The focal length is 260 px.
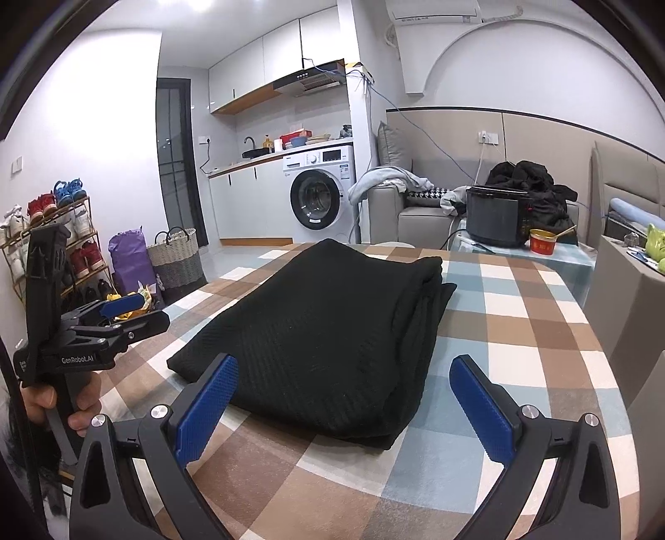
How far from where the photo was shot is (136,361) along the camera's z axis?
27.2 cm

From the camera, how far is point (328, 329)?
0.276m

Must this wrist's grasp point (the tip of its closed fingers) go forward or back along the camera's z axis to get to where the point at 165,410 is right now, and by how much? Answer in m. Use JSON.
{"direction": "back", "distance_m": 0.066}

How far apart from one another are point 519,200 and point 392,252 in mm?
651

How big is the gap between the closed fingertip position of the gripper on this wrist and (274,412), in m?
0.091

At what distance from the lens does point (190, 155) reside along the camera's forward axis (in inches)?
94.62

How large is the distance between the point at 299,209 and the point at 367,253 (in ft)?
5.623

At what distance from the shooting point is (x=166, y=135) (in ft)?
6.649

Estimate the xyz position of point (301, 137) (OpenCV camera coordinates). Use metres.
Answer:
(-0.374, -1.403, 2.084)

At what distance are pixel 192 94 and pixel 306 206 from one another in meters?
2.319

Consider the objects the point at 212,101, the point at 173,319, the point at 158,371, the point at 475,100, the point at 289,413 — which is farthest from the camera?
the point at 212,101

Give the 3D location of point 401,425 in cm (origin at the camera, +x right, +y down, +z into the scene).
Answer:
(4.5, 10.5, 16.9)

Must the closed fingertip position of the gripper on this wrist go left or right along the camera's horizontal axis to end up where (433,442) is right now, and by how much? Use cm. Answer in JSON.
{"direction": "right", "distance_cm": 7.1}

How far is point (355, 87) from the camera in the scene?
155.9 centimetres

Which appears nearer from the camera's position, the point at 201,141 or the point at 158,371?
the point at 158,371

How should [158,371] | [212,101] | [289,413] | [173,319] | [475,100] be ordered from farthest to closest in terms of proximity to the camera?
[212,101] → [475,100] → [173,319] → [158,371] → [289,413]

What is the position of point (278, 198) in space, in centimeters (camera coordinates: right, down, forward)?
(-62.2, -86.7, 236.0)

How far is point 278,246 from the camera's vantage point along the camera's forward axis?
8.535 feet

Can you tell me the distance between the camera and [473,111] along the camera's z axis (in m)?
1.851

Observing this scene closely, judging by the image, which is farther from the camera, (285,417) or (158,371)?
(158,371)

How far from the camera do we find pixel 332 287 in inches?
14.88

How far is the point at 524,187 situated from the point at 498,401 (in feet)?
4.974

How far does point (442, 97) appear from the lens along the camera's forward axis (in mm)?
1907

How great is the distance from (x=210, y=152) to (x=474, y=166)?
3.084 meters

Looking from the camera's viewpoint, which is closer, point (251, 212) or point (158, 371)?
point (158, 371)

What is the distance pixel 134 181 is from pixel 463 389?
2225 millimetres

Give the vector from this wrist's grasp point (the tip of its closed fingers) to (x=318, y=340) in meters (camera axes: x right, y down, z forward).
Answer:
(-0.024, 0.019, 0.128)
